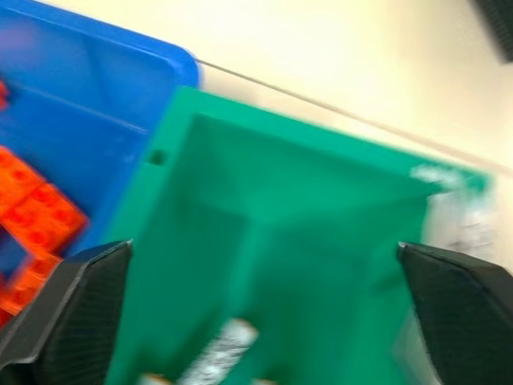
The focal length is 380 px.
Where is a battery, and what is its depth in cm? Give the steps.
Location: (223, 353)
Opposite edges: (199, 356), (224, 377)
Size in the image = √((224 - 199)² + (377 - 356)²) = 33 px
Actual size ≈ 1.5 cm
Depth = focal length · actual size / size in the image = 380 · 1.5 / 33 = 17.3 cm
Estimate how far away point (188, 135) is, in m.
0.148
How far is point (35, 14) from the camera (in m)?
0.183
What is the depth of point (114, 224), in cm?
13.1
